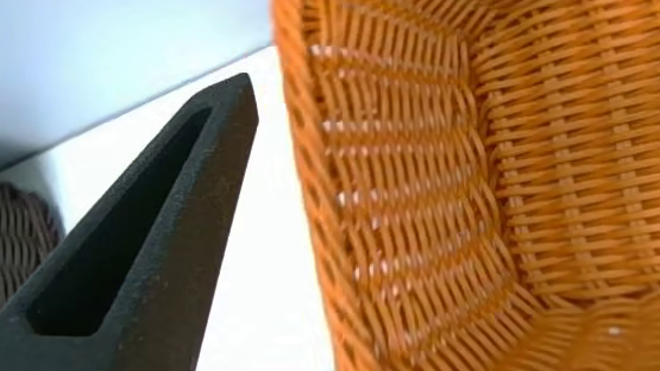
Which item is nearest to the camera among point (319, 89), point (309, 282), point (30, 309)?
point (30, 309)

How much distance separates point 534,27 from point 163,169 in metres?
0.230

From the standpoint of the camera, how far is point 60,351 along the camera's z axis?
8.0 centimetres

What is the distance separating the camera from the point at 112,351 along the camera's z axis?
0.261ft

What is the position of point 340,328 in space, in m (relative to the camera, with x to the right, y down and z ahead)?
(0.005, 0.046, 0.255)

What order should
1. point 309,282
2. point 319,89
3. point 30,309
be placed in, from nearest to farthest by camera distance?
point 30,309, point 319,89, point 309,282

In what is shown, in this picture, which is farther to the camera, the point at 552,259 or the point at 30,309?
the point at 552,259

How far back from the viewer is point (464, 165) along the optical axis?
0.995 feet

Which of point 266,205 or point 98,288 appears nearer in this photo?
point 98,288

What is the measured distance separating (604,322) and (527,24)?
0.399 ft

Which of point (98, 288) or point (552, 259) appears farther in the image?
point (552, 259)

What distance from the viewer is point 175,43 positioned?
1.218ft

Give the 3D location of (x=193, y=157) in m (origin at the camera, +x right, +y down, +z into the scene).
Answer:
(-0.017, -0.004, 0.106)

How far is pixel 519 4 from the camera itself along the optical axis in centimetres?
30.3

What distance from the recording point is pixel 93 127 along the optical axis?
0.466m

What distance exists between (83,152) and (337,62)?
0.238m

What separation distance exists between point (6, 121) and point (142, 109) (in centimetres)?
6.6

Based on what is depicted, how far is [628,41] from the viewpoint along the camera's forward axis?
0.911 feet

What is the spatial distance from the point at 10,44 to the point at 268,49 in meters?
0.113

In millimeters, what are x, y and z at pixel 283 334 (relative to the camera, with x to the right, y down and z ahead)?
(-20, 70, 379)

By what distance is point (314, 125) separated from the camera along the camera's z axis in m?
0.266

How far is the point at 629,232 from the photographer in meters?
0.275

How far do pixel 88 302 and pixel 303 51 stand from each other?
187mm
